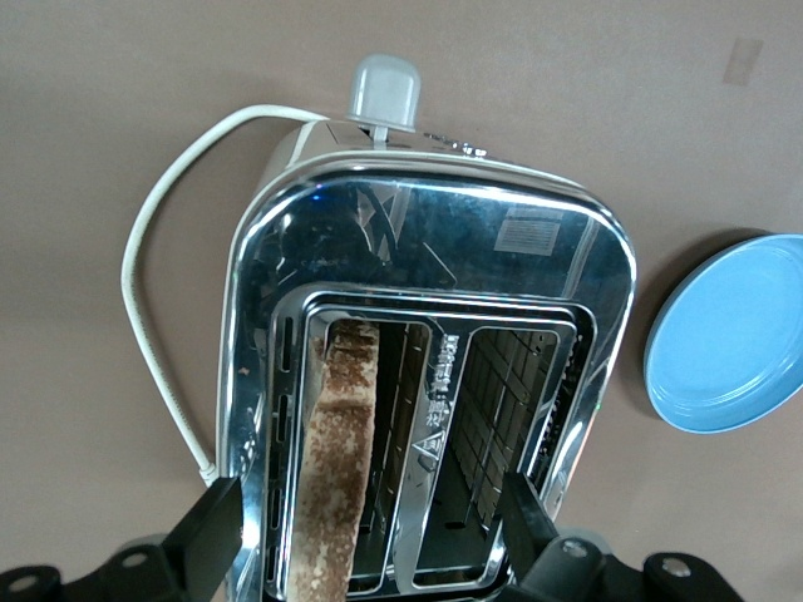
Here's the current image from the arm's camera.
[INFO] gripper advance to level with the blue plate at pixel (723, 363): 29.0 cm
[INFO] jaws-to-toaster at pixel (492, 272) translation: right 4.0 cm, up 7.3 cm and forward 0.9 cm
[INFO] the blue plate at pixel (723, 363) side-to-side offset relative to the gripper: right 30.9 cm
